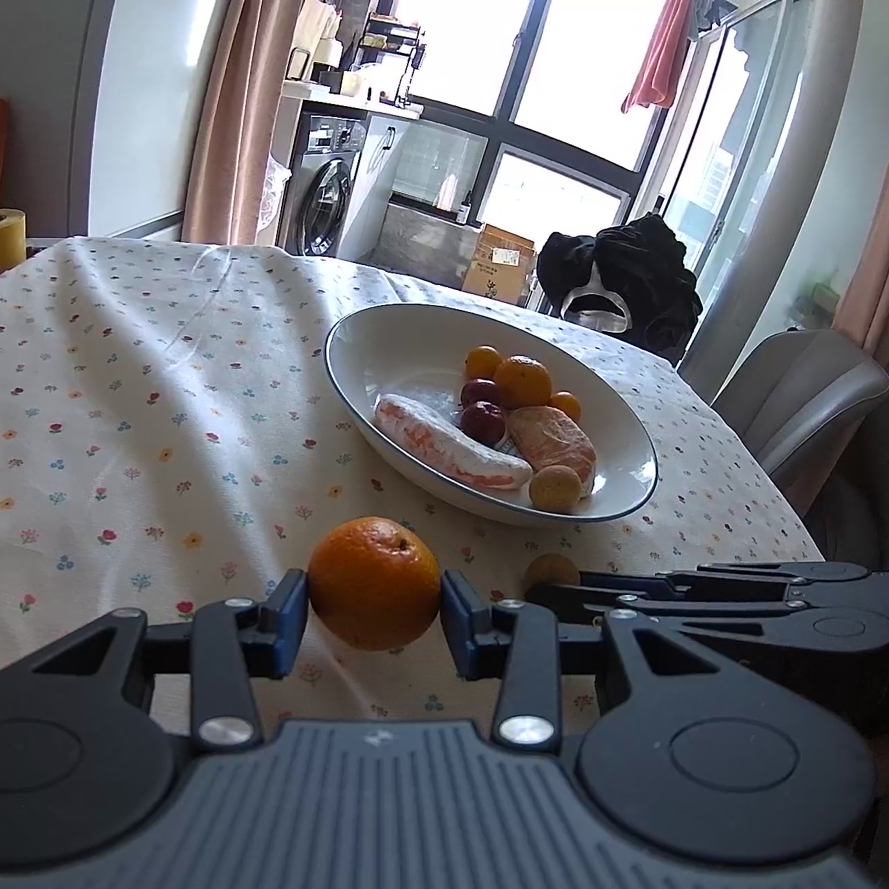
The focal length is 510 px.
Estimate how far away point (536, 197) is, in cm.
248.4
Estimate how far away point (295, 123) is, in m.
1.299
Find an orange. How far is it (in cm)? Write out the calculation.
Pixel: (374, 584)
Edge pixels: (326, 536), (423, 633)
Size in the image = √((423 - 326)² + (633 - 536)²) = 137 px
Physical size ≈ 3.9 cm
Depth = focal length × physical size / size in the image = 510 × 3.9 / 137 = 14.5 cm
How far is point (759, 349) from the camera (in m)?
1.021
